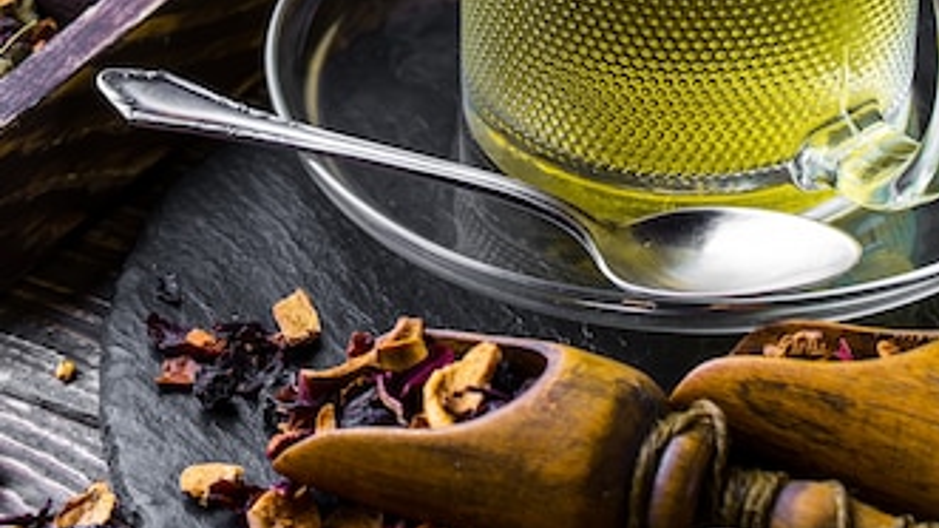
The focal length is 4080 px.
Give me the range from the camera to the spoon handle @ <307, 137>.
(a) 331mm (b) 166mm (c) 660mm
c
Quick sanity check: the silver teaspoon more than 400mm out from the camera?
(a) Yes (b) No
a
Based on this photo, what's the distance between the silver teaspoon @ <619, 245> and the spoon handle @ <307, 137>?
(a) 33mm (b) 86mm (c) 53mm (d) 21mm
c
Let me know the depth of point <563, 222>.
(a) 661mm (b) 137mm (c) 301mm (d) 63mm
a
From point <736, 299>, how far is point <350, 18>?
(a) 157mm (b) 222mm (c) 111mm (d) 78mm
c
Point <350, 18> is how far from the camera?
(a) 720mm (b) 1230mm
a
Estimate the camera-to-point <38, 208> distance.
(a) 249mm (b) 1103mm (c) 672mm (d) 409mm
c
